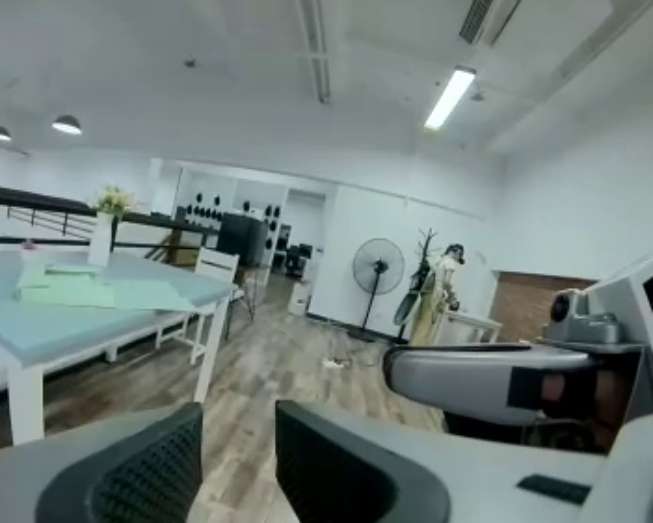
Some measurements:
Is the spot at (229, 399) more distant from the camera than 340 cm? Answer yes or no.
No.
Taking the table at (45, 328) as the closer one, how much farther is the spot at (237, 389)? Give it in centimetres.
137
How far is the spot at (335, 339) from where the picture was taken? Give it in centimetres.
361
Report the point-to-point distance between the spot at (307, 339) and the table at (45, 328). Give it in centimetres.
306
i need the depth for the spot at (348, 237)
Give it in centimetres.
426
